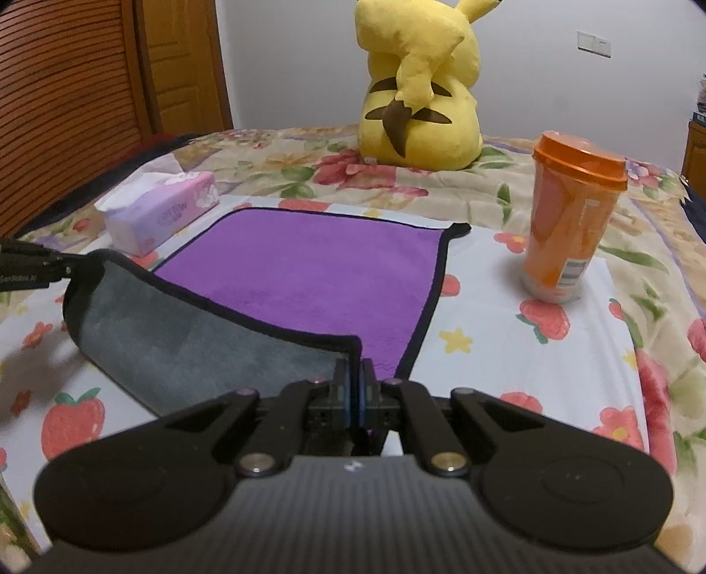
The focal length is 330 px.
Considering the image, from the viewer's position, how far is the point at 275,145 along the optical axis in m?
0.777

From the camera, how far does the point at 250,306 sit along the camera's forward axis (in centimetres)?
26.0

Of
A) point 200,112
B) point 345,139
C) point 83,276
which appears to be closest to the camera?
point 83,276

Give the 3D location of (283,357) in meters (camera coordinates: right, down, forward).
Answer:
(-0.039, 0.036, 0.169)

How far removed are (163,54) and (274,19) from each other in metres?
0.605

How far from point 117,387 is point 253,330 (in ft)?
0.457

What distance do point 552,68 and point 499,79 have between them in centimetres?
26.9

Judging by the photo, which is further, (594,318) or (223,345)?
(594,318)

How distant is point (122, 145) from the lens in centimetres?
69.3

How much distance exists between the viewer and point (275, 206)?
1.386 ft

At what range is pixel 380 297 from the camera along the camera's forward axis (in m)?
0.262

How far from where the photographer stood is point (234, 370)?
166mm

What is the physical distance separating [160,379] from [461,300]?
9.01 inches

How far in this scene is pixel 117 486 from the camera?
0.039m

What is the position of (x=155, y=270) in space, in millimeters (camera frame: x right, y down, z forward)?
(-221, -22, 313)

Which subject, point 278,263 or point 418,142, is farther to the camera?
point 418,142

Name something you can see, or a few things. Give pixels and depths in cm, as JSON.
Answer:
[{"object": "orange lidded cup", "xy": [569, 217], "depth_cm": 19.7}]

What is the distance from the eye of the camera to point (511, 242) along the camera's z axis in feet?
1.074
